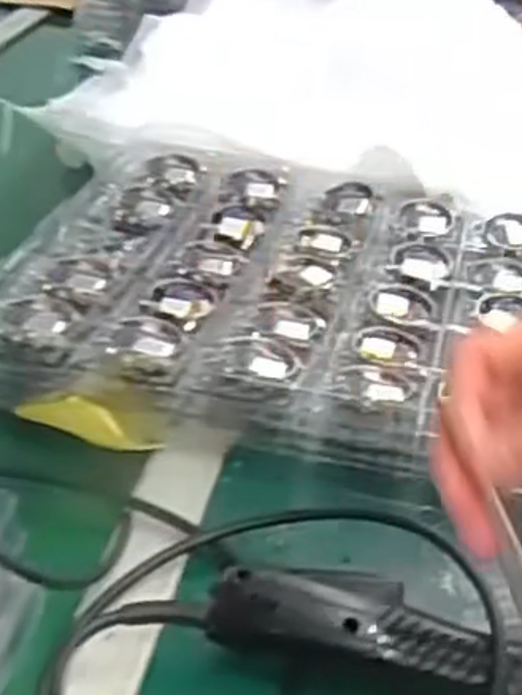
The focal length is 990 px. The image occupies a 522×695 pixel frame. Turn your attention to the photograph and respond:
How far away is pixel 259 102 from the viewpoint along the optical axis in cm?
111.7

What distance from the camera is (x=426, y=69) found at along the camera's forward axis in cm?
108.2

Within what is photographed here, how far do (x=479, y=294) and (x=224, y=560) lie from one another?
274mm

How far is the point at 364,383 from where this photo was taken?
0.579 meters

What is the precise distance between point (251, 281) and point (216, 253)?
4.2 cm

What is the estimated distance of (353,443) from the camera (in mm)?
558

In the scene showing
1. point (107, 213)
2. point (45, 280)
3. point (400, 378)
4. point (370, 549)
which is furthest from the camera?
point (107, 213)

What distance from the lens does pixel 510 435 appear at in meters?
0.353

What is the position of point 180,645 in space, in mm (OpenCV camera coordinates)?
(-39, 147, 507)

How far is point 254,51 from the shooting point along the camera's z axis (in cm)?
106.7

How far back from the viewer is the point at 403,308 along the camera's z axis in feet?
2.192

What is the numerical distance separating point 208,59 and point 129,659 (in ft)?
2.476

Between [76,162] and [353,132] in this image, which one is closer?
[76,162]

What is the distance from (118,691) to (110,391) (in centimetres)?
17.5

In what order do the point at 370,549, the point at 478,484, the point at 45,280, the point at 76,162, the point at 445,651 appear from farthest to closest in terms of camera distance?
the point at 76,162, the point at 45,280, the point at 370,549, the point at 445,651, the point at 478,484

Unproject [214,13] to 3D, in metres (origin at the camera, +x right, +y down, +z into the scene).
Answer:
(-0.049, -0.354, 1.029)

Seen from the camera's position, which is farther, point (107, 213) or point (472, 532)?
point (107, 213)

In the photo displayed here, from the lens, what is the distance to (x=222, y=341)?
607 mm

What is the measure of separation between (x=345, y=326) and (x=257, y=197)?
6.85 inches

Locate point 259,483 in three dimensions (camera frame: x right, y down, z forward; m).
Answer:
(0.000, 0.078, 0.581)

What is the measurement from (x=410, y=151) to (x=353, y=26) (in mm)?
210

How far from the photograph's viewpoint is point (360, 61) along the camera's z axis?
3.471ft

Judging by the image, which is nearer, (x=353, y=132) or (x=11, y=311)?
(x=11, y=311)
